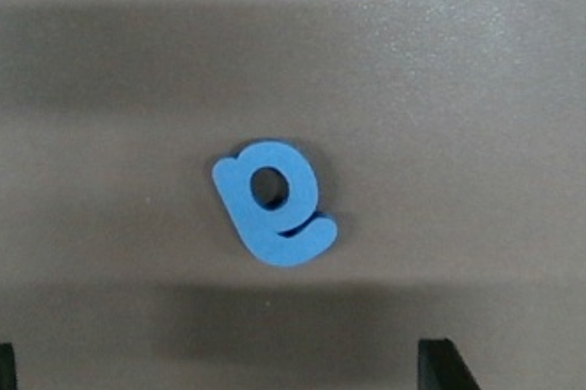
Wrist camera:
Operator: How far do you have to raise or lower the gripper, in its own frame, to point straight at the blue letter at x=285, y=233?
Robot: Up: 1.0 in.
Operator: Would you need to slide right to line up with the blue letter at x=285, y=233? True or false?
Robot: True.
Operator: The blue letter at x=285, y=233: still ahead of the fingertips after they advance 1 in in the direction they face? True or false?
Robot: False.
